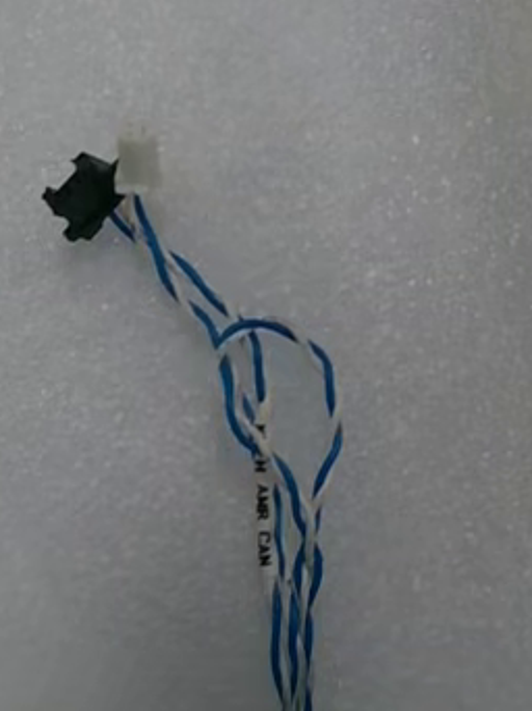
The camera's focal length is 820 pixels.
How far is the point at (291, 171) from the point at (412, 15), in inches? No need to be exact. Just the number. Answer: 1
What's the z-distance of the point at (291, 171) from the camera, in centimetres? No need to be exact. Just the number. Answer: 12
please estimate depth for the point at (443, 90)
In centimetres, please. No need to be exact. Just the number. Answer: 12
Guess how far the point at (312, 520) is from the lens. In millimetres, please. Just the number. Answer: 116
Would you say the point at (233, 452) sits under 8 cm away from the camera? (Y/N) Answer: N
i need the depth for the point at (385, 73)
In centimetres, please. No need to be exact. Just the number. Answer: 12
